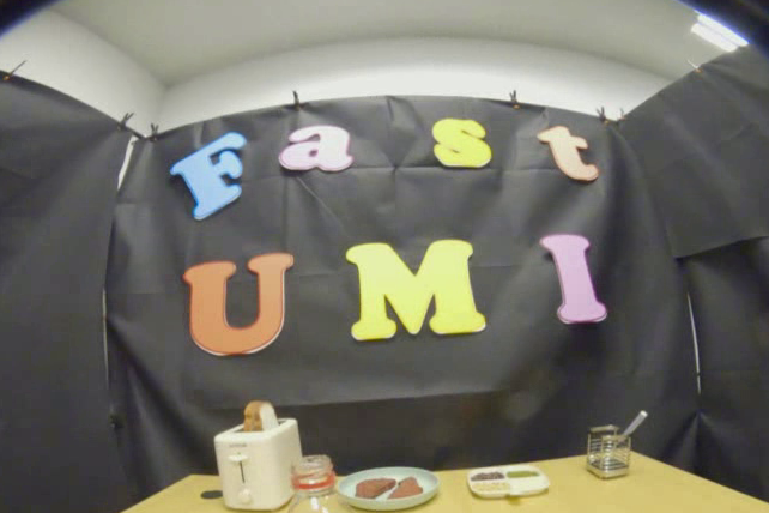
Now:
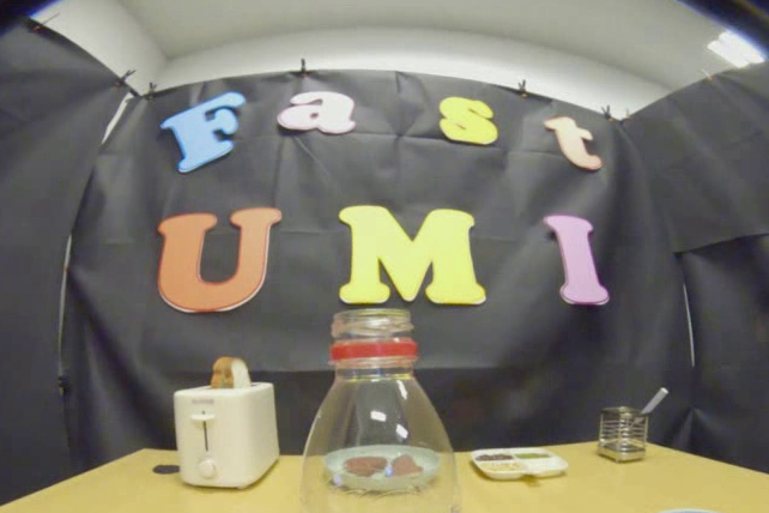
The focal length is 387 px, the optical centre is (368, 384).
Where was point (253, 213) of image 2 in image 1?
[267, 260]
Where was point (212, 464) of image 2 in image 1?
[248, 493]
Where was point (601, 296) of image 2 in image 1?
[599, 313]
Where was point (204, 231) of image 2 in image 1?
[225, 279]
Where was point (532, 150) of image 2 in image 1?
[527, 167]
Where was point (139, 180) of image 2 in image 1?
[159, 228]
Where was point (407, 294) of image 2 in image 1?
[412, 327]
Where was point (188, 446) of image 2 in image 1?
[228, 480]
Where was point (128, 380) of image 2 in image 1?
[173, 418]
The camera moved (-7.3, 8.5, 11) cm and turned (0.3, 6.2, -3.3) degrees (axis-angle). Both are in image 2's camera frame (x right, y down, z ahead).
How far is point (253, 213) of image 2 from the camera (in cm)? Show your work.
Same point in image 1: (267, 260)
Lens distortion: too large to triangulate
Depth ≈ 87.5 cm
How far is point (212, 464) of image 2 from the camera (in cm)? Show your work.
Same point in image 1: (248, 493)
Lens distortion: too large to triangulate
Depth ≈ 53.4 cm
